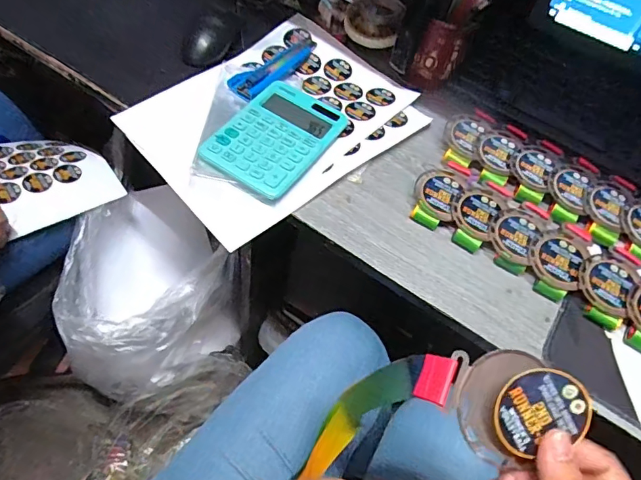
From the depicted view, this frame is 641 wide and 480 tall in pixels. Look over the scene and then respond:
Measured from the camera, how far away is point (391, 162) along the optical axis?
0.54m

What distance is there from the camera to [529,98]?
0.59 m

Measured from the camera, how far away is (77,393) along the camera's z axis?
3.102ft

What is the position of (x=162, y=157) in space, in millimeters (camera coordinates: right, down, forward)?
(-165, -86, 487)

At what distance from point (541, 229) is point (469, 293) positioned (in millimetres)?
104

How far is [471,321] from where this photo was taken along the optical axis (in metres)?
0.43

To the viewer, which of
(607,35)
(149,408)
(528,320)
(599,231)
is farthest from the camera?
(149,408)

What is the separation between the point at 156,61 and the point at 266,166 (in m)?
0.27

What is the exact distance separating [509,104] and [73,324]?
63.0 centimetres

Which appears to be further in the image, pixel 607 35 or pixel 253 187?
pixel 607 35

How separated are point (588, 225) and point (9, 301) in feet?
2.34

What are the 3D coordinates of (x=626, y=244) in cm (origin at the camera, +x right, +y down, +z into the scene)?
(31.5, 0.5, 49.2)

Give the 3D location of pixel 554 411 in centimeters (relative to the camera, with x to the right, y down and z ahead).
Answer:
(12.2, 8.9, 24.8)

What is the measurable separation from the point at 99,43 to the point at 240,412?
483 mm

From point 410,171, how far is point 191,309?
34.9 centimetres

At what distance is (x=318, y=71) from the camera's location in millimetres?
608

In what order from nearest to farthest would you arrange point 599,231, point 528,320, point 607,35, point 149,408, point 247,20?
point 528,320 → point 599,231 → point 607,35 → point 247,20 → point 149,408

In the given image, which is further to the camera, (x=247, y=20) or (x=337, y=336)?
(x=247, y=20)

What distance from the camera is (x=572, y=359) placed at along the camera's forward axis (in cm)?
42.4

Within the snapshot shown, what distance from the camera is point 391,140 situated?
548 mm

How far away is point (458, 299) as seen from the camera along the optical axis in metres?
0.45

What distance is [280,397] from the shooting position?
48.6 centimetres
